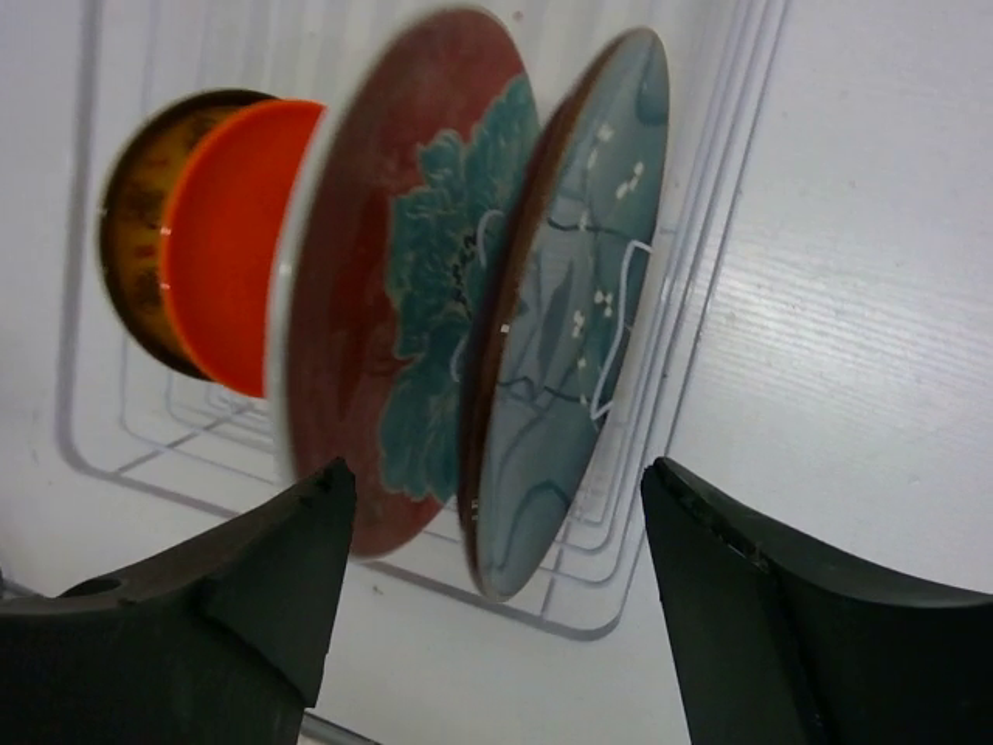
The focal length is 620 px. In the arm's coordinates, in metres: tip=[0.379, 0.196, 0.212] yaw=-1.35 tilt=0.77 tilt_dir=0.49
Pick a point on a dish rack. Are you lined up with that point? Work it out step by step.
Dish rack: pixel (160, 433)
Where the gripper would land if lowered vertically: (587, 373)
Offset right in the picture ~ -0.305 m
Offset up in the picture ~ -0.049 m
Picture right, in the arm's axes = (cos(yaw), sin(yaw)) = (cos(-1.35), sin(-1.35)) = (0.219, -0.976)
Picture up, in the arm's axes = (-sin(yaw), cos(yaw)) = (0.976, 0.219)
Move = offset right * picture right + offset up * picture up = -0.305 * (0.219, -0.976) + (-0.049) * (0.976, 0.219) = (-0.115, 0.287) m
Target = tip + move = (0.379, 0.196) + (-0.115, 0.287) = (0.264, 0.483) m
Distance to move = sqrt((-0.115)**2 + 0.287**2) = 0.309 m
Lined up (within 0.02 m)? 0.309 >= 0.02, so no
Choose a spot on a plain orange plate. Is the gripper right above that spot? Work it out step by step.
Plain orange plate: pixel (225, 208)
Where the gripper would land if lowered vertically: (587, 373)
Offset right in the picture ~ -0.136 m
Offset up in the picture ~ 0.081 m
Picture right, in the arm's axes = (cos(yaw), sin(yaw)) = (cos(-1.35), sin(-1.35)) = (0.219, -0.976)
Picture up, in the arm's axes = (-sin(yaw), cos(yaw)) = (0.976, 0.219)
Move = offset right * picture right + offset up * picture up = -0.136 * (0.219, -0.976) + 0.081 * (0.976, 0.219) = (0.049, 0.150) m
Target = tip + move = (0.379, 0.196) + (0.049, 0.150) = (0.428, 0.346) m
Distance to move = sqrt(0.049**2 + 0.150**2) = 0.158 m
Lined up (within 0.02 m)? 0.158 >= 0.02, so no
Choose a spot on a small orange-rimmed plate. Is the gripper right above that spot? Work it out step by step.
Small orange-rimmed plate: pixel (149, 163)
Where the gripper would land if lowered vertically: (587, 373)
Offset right in the picture ~ -0.170 m
Offset up in the picture ~ 0.101 m
Picture right, in the arm's axes = (cos(yaw), sin(yaw)) = (cos(-1.35), sin(-1.35)) = (0.219, -0.976)
Picture up, in the arm's axes = (-sin(yaw), cos(yaw)) = (0.976, 0.219)
Move = offset right * picture right + offset up * picture up = -0.170 * (0.219, -0.976) + 0.101 * (0.976, 0.219) = (0.061, 0.188) m
Target = tip + move = (0.379, 0.196) + (0.061, 0.188) = (0.440, 0.384) m
Distance to move = sqrt(0.061**2 + 0.188**2) = 0.198 m
Lined up (within 0.02 m)? 0.198 >= 0.02, so no
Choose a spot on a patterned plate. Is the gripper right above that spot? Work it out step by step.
Patterned plate: pixel (408, 182)
Where the gripper would land if lowered vertically: (587, 373)
Offset right in the picture ~ -0.040 m
Offset up in the picture ~ 0.080 m
Picture right, in the arm's axes = (cos(yaw), sin(yaw)) = (cos(-1.35), sin(-1.35)) = (0.219, -0.976)
Picture up, in the arm's axes = (-sin(yaw), cos(yaw)) = (0.976, 0.219)
Move = offset right * picture right + offset up * picture up = -0.040 * (0.219, -0.976) + 0.080 * (0.976, 0.219) = (0.069, 0.057) m
Target = tip + move = (0.379, 0.196) + (0.069, 0.057) = (0.448, 0.253) m
Distance to move = sqrt(0.069**2 + 0.057**2) = 0.089 m
Lined up (within 0.02 m)? 0.089 >= 0.02, so no
